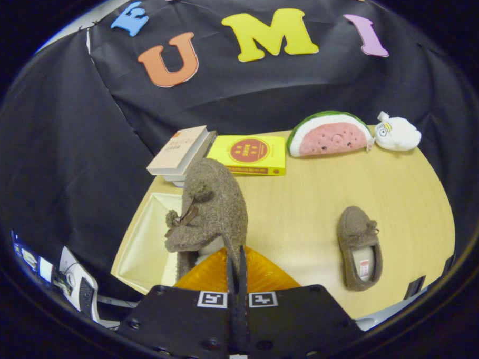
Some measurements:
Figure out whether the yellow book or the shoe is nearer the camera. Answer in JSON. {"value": "shoe"}
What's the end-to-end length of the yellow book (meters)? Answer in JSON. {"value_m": 0.267}
